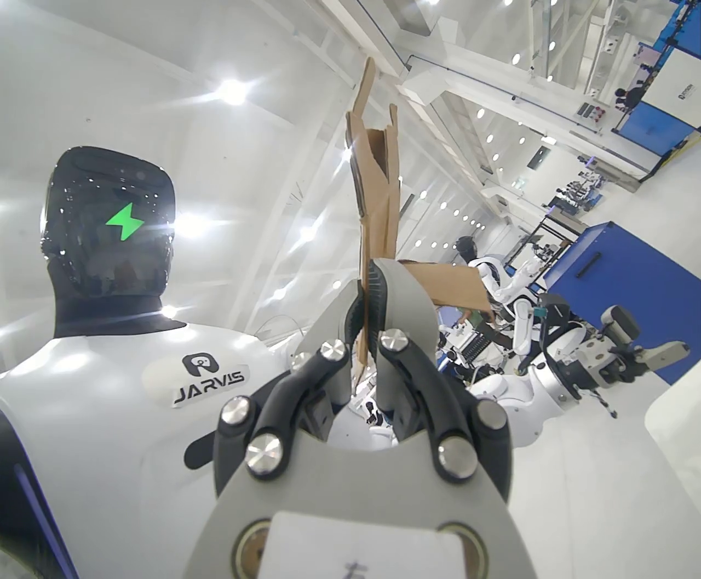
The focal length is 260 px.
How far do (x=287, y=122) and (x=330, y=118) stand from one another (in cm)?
76.2

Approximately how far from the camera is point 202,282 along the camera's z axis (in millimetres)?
4325

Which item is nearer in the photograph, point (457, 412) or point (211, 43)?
point (457, 412)

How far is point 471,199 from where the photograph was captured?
7326mm

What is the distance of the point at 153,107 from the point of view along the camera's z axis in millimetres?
2896

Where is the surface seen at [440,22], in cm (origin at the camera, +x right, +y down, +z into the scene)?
(133.9, -408.2, 414.3)

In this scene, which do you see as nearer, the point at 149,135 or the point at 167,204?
the point at 167,204

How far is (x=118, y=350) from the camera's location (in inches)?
9.82

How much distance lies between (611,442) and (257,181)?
466.2cm

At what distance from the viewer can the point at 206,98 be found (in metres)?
3.162

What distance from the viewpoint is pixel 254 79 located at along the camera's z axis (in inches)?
133.68

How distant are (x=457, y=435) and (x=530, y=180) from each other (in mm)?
8111

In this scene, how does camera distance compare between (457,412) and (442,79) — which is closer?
(457,412)

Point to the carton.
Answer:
(375,192)

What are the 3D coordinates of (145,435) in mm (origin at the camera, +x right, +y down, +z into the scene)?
(-173, 132, 198)

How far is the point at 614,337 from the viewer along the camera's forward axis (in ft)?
1.263

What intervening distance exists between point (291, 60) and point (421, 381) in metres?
4.641

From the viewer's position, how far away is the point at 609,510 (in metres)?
1.039
